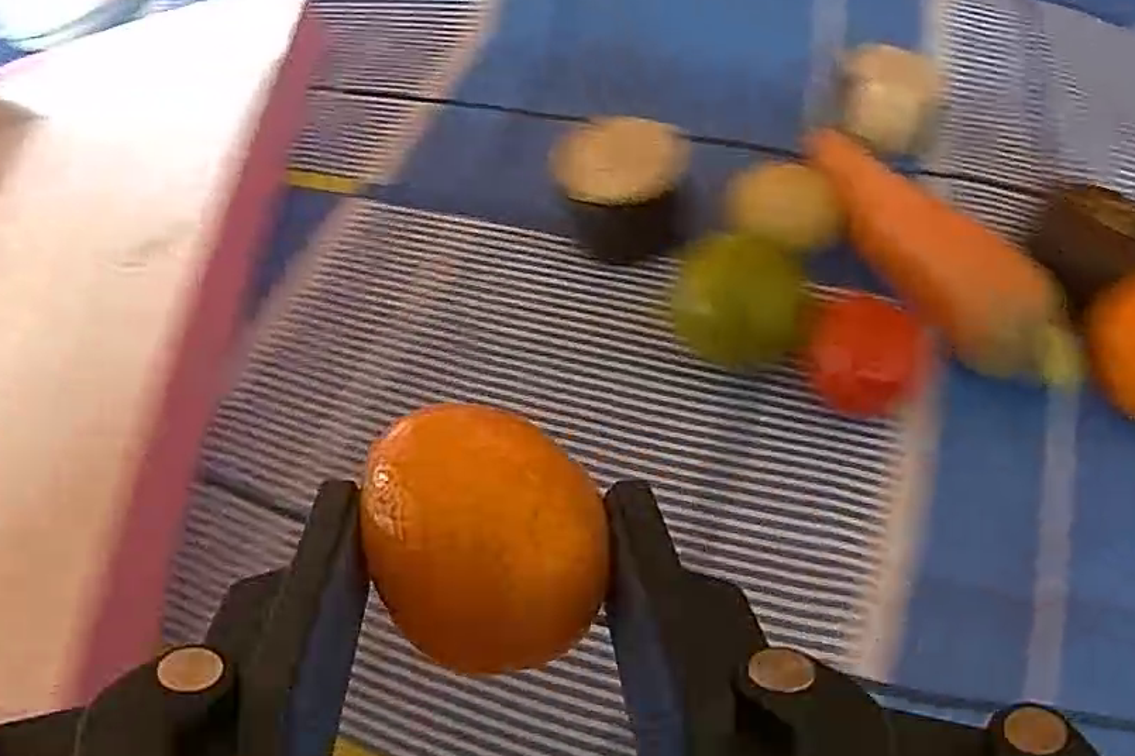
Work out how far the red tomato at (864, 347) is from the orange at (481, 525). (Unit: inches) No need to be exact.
5 in
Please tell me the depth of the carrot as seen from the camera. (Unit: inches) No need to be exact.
7 in
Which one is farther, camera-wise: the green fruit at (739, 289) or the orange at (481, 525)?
The green fruit
